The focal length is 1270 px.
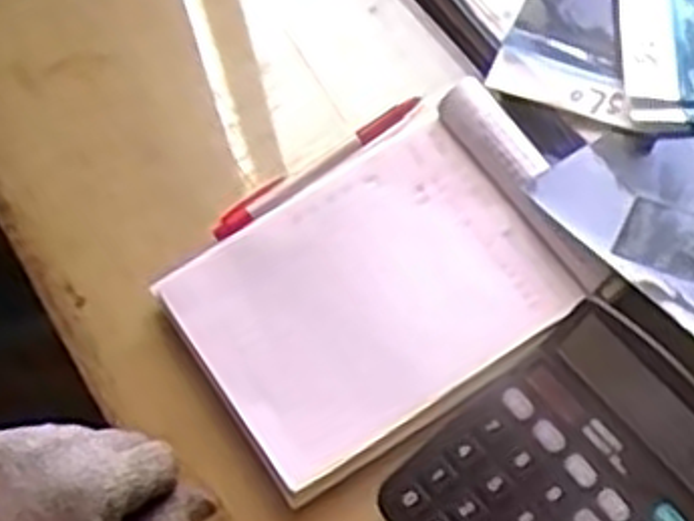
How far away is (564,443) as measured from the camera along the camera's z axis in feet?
1.88

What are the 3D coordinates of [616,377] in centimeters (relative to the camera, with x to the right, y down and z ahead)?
(12.4, 5.4, 58.0)

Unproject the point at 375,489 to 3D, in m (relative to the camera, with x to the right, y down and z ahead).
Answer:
(0.013, 0.109, 0.602)

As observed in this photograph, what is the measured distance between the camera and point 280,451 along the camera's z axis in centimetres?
59.3

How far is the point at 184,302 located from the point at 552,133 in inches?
8.40

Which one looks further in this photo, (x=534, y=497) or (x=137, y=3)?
(x=137, y=3)

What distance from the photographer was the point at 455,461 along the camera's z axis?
578 millimetres

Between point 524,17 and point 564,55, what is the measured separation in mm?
51

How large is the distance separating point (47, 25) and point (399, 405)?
0.956ft

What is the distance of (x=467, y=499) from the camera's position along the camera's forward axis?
0.57 meters

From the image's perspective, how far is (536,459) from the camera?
573mm

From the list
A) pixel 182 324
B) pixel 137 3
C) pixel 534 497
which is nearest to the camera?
pixel 534 497

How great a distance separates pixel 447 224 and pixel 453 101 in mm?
67

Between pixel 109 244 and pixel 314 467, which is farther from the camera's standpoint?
pixel 109 244

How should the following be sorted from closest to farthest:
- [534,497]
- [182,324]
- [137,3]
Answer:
[534,497]
[182,324]
[137,3]

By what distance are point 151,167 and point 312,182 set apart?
92mm

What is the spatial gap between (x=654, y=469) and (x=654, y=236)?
12.0 centimetres

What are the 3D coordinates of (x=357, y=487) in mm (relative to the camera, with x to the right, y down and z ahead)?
(5, 109, 603)

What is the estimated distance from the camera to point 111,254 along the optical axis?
665 mm

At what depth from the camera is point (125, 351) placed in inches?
25.45

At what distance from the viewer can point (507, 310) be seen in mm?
615

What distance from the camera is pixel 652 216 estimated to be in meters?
0.62

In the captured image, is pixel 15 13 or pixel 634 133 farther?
pixel 15 13
